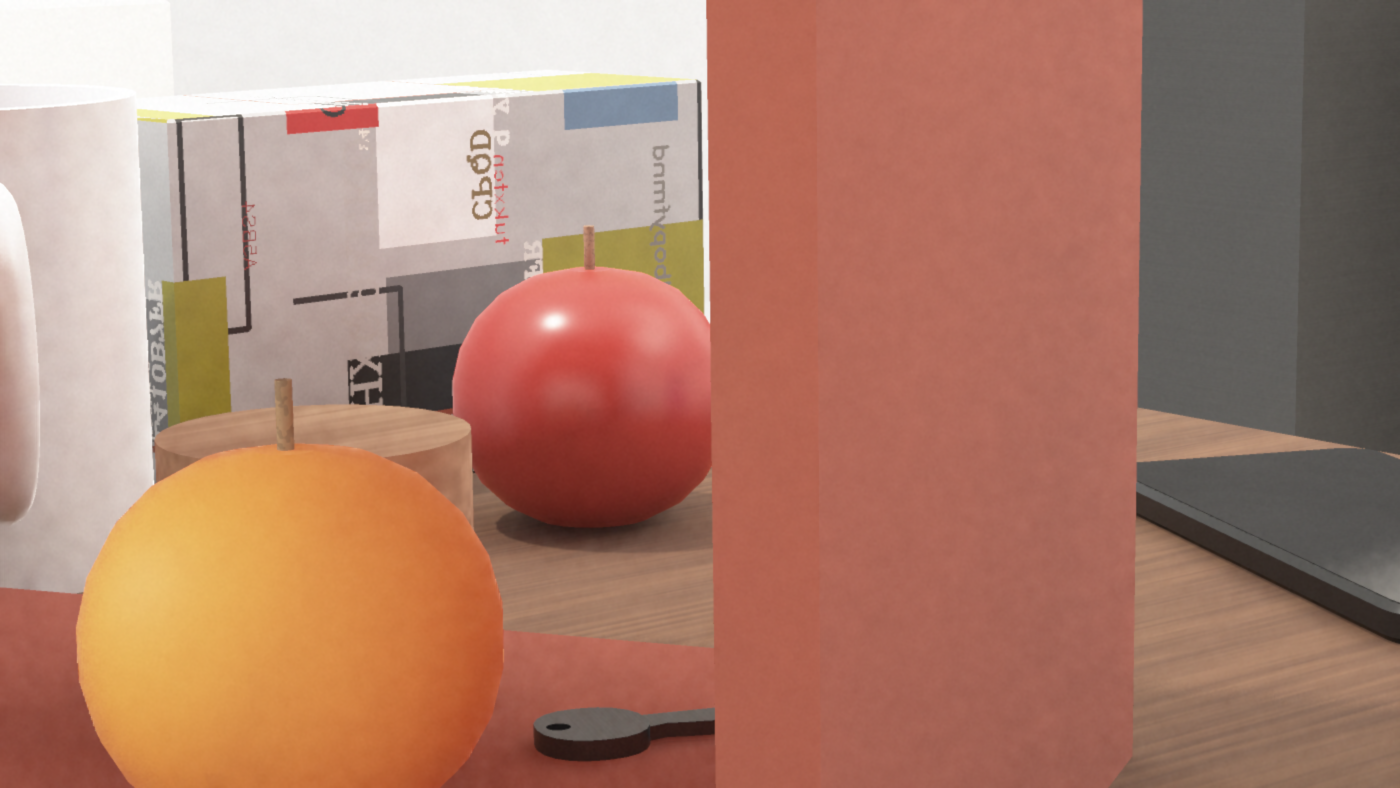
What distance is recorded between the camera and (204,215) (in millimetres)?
685

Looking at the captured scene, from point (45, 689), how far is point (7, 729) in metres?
0.02

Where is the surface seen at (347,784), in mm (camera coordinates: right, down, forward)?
(-49, 54, 403)

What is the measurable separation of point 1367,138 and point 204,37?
1.63 m

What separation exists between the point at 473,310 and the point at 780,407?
41.6cm

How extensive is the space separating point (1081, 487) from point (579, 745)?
0.09 metres

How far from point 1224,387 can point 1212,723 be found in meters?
1.88

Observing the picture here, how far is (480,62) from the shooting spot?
3854mm

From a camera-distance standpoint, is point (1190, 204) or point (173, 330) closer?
point (173, 330)

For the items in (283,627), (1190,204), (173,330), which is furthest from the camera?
(1190,204)

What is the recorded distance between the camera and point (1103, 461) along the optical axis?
47.1 cm

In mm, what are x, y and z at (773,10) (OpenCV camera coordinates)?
(8, -43, 325)

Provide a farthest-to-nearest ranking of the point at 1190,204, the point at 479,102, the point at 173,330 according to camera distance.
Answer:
the point at 1190,204, the point at 479,102, the point at 173,330

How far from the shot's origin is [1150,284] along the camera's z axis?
242.5 centimetres

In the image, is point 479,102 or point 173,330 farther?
point 479,102

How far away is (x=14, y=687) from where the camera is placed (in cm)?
50.8

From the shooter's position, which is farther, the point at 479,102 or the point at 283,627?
the point at 479,102

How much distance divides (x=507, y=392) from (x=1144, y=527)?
5.95 inches

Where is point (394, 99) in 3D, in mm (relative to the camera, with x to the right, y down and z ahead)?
(-76, -73, 728)

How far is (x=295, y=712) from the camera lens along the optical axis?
0.40 meters

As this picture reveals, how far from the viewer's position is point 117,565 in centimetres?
40.9

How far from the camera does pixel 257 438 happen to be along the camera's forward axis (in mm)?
490

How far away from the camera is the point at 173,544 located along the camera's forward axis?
1.322 feet
